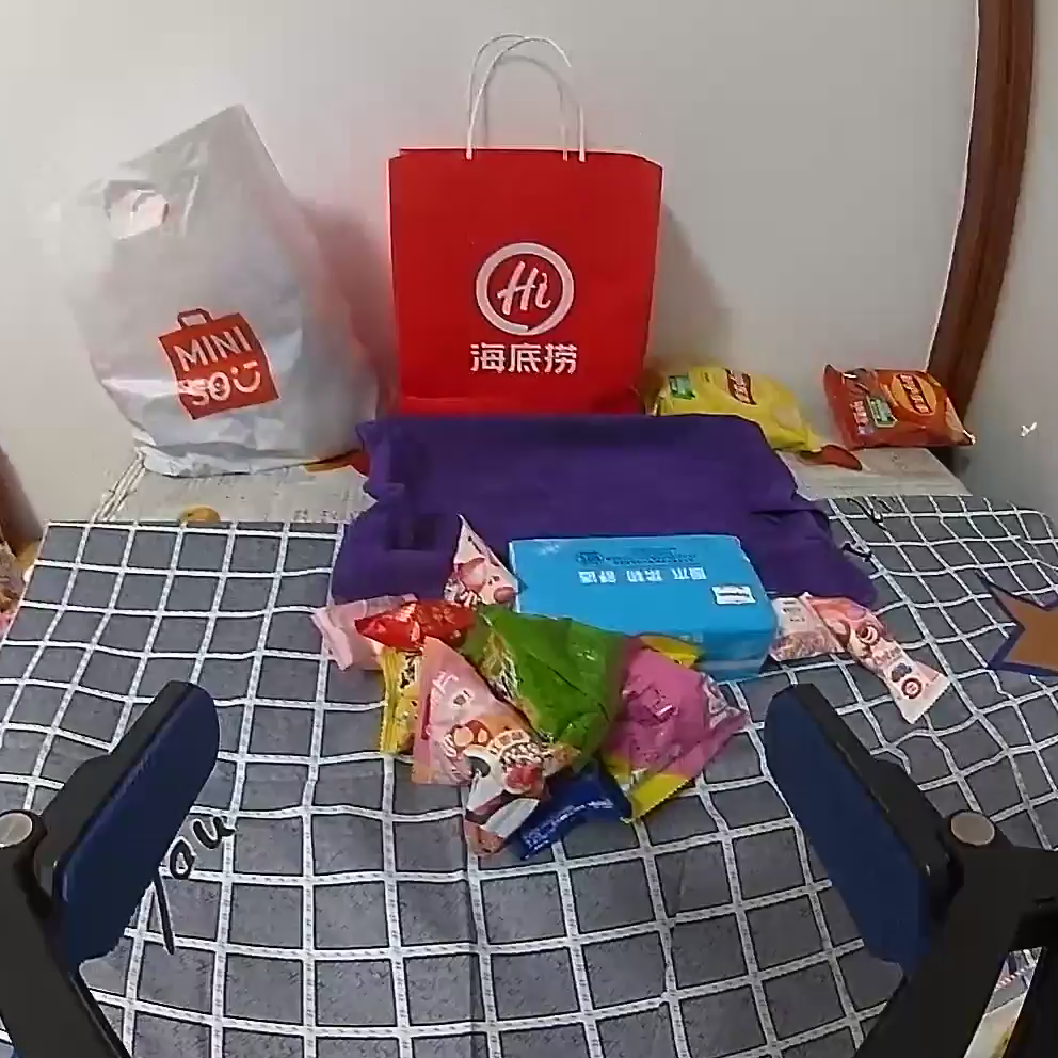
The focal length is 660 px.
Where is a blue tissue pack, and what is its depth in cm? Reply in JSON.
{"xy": [695, 590], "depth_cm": 37.4}
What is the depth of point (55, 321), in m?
0.61
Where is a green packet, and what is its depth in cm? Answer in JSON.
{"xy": [554, 667], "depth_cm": 28.0}
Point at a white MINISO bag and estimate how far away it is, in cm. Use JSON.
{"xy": [210, 310], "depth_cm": 48.3}
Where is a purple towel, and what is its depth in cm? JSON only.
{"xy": [554, 475], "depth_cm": 57.5}
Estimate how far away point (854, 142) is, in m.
0.57
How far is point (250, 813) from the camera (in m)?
0.30
